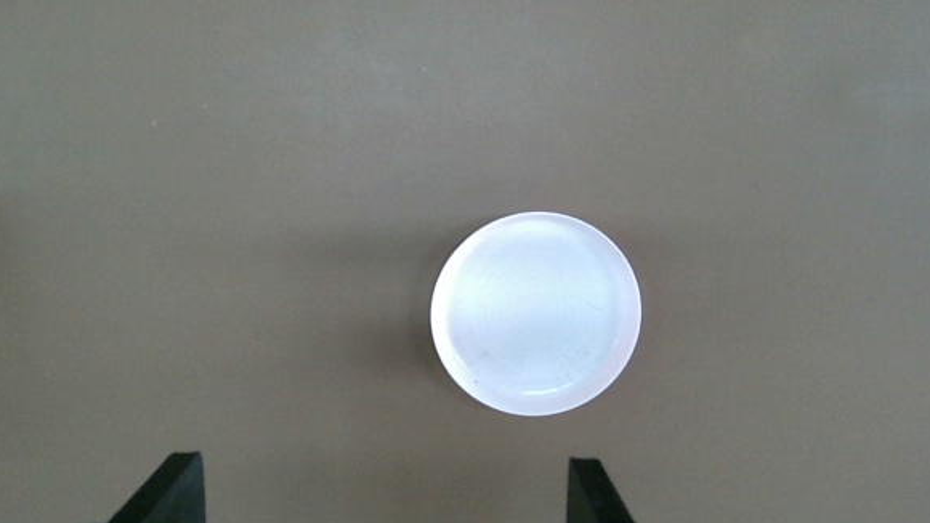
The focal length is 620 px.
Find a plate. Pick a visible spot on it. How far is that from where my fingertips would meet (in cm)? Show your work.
Where the fingertips would meet: pixel (391, 472), depth ≈ 16.4 cm
Plate: pixel (536, 300), depth ≈ 56.3 cm
Forward = object depth − fingertip depth = 56.3 − 16.4 = 39.9 cm
Right of the fingertips ≈ 10.5 cm
Down from the fingertips ≈ -1.1 cm
Total distance = √(forward² + right² + down²) = √(39.9² + 10.5² + (-1.1)²) = 41.3 cm
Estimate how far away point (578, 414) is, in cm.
58.1
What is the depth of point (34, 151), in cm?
54.8
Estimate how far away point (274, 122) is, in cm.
54.3
